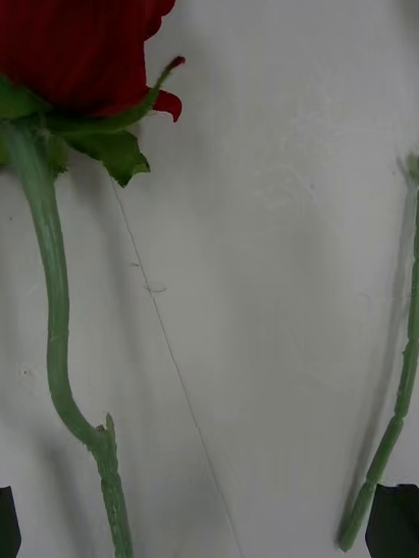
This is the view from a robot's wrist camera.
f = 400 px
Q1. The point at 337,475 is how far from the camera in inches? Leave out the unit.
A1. 6.8

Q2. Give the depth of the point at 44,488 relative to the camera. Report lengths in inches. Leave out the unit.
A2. 5.0

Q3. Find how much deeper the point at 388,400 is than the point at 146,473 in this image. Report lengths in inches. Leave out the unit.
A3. 1.6

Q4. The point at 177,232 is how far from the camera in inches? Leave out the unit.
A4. 5.4

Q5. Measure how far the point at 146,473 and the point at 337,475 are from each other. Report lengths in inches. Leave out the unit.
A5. 3.4

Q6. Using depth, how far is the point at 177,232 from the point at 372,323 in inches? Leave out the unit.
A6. 3.7

